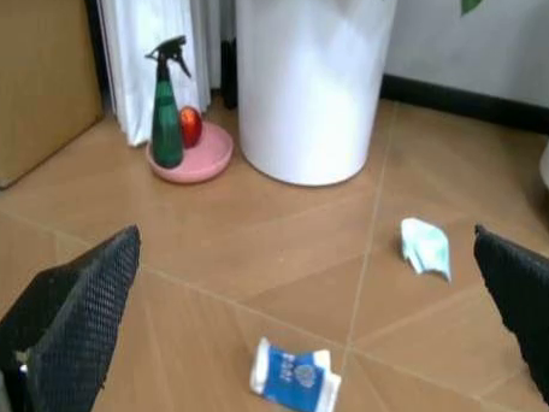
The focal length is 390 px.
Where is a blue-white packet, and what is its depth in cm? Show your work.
Position in the image: (299, 381)
Opposite edges: (253, 366), (338, 388)
Span in the image = √((338 − 253)² + (388 − 366)²) = 88 px
True span ≈ 11.9 cm
Depth = focal length × true span / span in the image = 390 × 11.9 / 88 = 52.7 cm
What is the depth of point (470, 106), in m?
1.183
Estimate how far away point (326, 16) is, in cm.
73.9
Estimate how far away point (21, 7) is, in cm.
81.7
